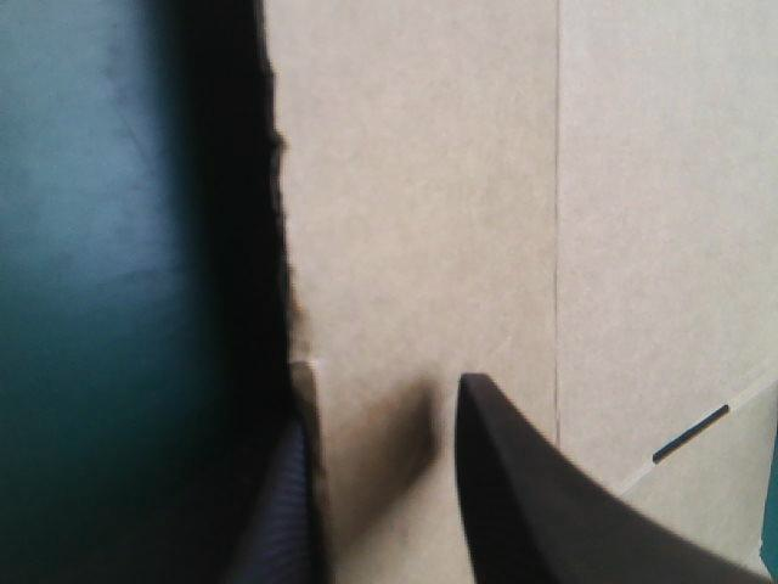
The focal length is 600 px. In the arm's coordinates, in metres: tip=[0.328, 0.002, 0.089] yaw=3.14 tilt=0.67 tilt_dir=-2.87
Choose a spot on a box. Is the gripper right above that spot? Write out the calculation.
Box: pixel (413, 184)
Spot straight below the gripper: (379, 412)
Gap right in the picture ≈ 0.014 m
Gap up in the picture ≈ 0.046 m
Picture right, in the arm's axes = (cos(yaw), sin(yaw)) = (cos(3.14), sin(3.14)) = (-1.000, 0.002)
Picture up, in the arm's axes = (-sin(yaw), cos(yaw)) = (-0.002, -1.000)
Move = gap right * picture right + gap up * picture up = 0.014 * (-1.000, 0.002) + 0.046 * (-0.002, -1.000) = (-0.014, -0.046) m
Goal = tip + move = (0.328, 0.002) + (-0.014, -0.046) = (0.314, -0.044) m
Length of the move = sqrt((-0.014)^2 + (-0.046)^2) = 0.048 m
Lined up (within 0.02 m)? 0.048 >= 0.02, so no
